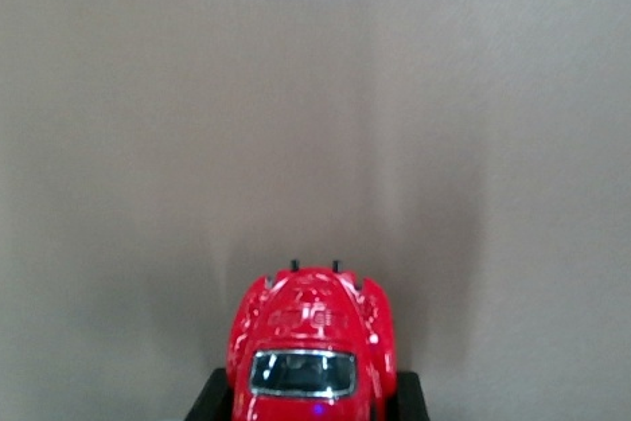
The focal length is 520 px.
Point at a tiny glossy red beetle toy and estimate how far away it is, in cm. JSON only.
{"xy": [312, 373], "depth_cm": 12.8}
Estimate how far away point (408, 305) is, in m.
0.15
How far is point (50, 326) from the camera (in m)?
0.16
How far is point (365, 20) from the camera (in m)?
0.14
